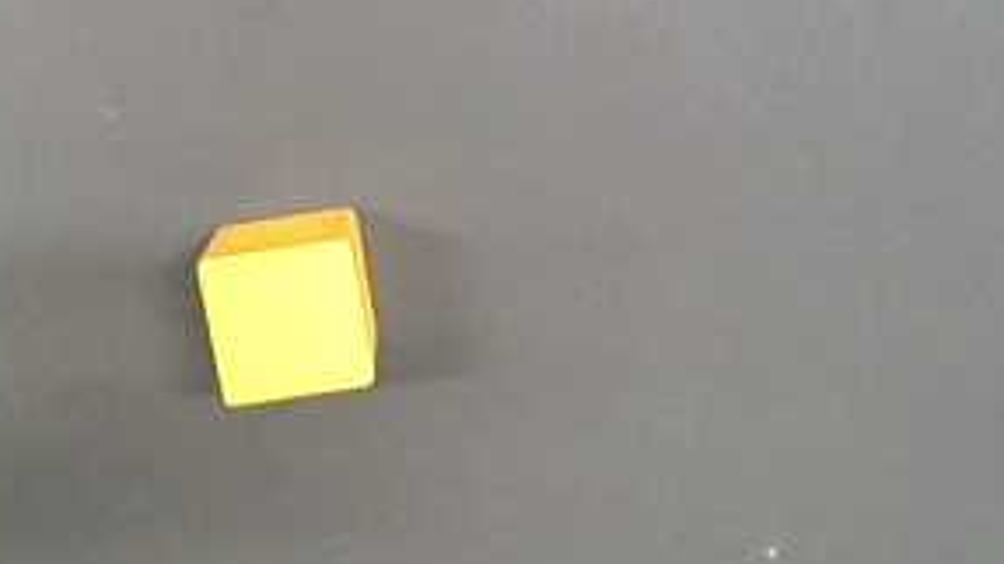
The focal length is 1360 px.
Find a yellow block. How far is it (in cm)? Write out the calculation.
Pixel: (285, 282)
Endpoints: (208, 320), (367, 293)
Apparent size = sqrt((367 - 208)**2 + (320 - 293)**2) = 161 px
Physical size ~ 5.1 cm
Depth = focal length * physical size / apparent size = 1360 * 5.1 / 161 = 43.1 cm
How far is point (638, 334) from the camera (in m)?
0.486
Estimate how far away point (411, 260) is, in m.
0.483
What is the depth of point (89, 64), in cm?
47.1
